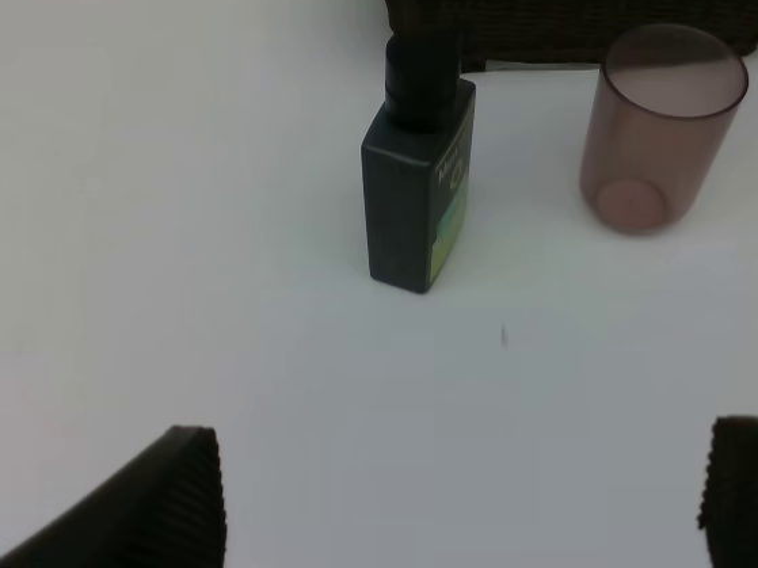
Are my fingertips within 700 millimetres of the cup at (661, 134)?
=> yes
